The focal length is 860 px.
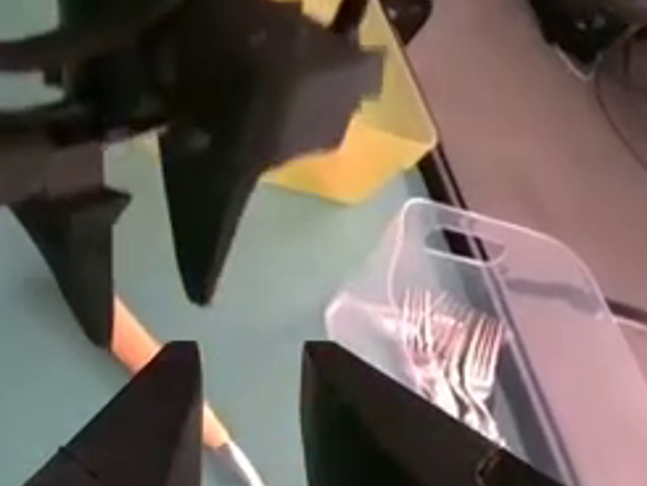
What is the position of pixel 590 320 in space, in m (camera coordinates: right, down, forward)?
(0.144, 0.043, 0.502)

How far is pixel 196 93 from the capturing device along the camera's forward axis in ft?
0.869

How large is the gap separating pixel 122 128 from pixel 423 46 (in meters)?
2.801

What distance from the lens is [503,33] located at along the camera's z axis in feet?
11.411

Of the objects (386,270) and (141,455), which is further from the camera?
(386,270)

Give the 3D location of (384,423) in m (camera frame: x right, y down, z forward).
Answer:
(0.005, 0.017, 0.085)

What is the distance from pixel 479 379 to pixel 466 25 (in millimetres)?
2968

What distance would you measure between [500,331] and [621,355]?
0.073m

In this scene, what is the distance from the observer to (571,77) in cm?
356.8

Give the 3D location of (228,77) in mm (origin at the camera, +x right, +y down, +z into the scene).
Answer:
(-29, -49, 252)

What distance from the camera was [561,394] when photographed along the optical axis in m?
0.508

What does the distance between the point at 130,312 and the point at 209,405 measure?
0.057 m

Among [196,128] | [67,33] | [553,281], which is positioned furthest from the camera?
[553,281]

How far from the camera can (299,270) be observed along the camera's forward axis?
1.619ft

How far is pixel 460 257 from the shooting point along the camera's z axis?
495 millimetres

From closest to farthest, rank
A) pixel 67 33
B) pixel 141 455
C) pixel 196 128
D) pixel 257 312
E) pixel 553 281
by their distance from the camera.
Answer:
pixel 141 455, pixel 67 33, pixel 196 128, pixel 257 312, pixel 553 281

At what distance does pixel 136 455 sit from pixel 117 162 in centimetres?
40.2

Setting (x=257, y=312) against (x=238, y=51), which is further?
(x=257, y=312)

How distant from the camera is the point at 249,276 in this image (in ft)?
1.528

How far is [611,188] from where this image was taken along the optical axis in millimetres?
3105

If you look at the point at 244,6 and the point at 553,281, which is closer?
the point at 244,6

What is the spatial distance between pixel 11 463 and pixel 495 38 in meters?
3.288

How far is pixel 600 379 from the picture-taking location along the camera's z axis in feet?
1.602
